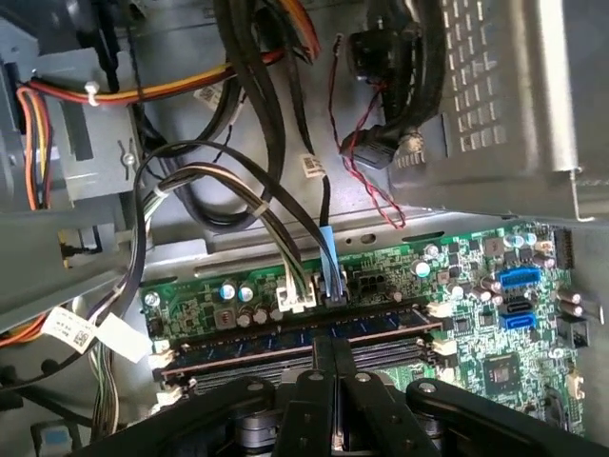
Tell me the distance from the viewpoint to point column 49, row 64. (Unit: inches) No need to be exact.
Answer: about 6 in
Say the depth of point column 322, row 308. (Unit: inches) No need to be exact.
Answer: about 8 in
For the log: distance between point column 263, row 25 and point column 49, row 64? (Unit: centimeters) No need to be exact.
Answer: about 10 cm
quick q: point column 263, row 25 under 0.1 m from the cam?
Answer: no
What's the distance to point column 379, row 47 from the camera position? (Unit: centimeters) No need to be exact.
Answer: about 17 cm
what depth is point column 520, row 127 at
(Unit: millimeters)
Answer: about 89 mm
